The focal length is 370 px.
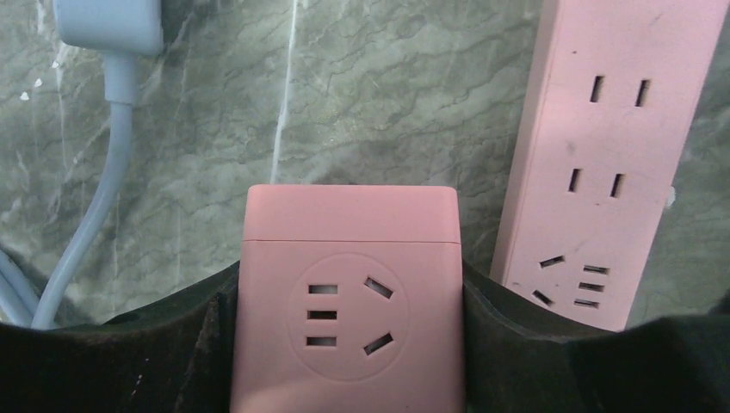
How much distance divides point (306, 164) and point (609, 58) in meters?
0.113

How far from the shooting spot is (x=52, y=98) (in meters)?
0.171

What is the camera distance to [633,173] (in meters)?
0.115

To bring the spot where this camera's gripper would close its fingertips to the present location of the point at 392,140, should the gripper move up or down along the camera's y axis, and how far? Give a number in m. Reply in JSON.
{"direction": "up", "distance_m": 0.045}

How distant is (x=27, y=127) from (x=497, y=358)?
0.741 feet

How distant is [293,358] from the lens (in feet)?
0.302

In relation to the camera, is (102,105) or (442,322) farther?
(102,105)

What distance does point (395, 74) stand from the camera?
5.71 inches

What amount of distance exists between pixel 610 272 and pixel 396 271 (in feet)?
0.256

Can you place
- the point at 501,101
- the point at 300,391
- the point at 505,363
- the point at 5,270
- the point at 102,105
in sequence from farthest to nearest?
the point at 5,270 → the point at 102,105 → the point at 501,101 → the point at 300,391 → the point at 505,363

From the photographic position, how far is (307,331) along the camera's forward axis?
9.3cm

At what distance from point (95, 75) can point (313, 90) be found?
0.331 feet

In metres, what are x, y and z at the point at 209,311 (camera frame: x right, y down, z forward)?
(-0.035, 0.023, 0.081)

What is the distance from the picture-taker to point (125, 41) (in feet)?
0.401

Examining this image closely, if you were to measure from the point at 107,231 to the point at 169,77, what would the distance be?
0.279 feet

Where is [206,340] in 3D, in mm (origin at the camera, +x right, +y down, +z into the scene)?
(-35, 29, 79)

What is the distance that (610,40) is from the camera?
108mm

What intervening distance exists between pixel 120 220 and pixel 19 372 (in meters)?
0.163

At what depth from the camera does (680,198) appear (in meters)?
0.140

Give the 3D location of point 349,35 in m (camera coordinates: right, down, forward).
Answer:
(-0.009, -0.065, 0.144)

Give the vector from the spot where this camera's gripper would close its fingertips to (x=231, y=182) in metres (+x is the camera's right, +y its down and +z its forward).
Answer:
(-0.057, -0.029, 0.018)

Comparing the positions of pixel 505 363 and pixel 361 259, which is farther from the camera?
pixel 361 259

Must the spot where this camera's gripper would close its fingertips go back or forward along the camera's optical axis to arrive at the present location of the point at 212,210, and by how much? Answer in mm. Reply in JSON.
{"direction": "forward", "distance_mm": 23}

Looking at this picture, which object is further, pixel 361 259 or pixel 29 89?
pixel 29 89

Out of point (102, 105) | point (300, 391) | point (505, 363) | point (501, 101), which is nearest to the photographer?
point (505, 363)

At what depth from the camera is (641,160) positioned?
11.4 cm

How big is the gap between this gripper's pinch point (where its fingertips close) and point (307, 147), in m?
0.049
